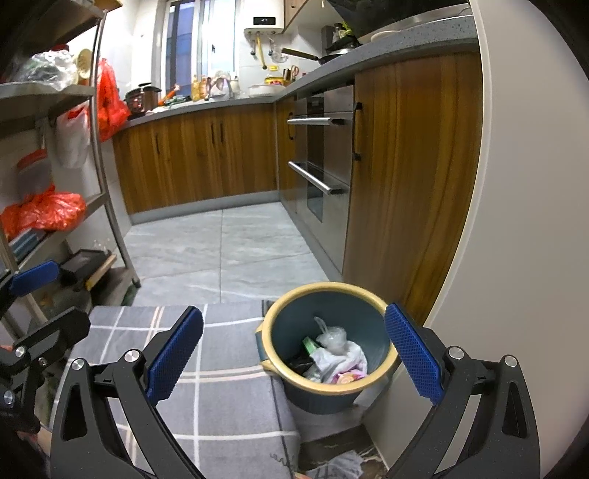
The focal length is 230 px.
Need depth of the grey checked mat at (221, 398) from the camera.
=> That's 298 millimeters.
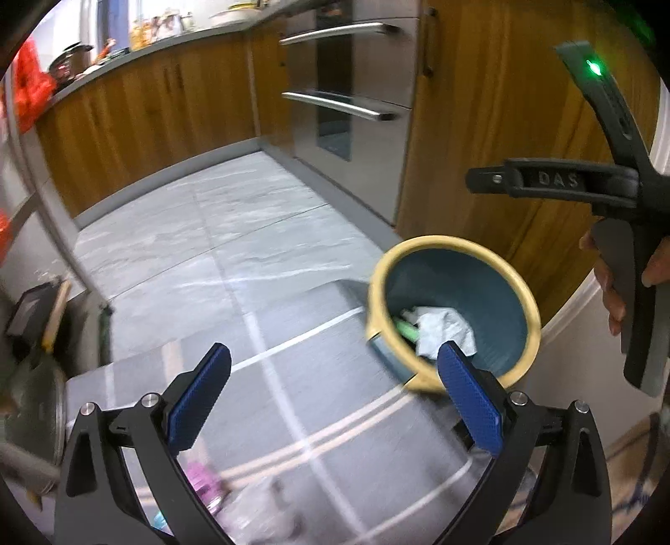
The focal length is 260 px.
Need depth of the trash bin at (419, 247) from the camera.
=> That's 391 millimeters.
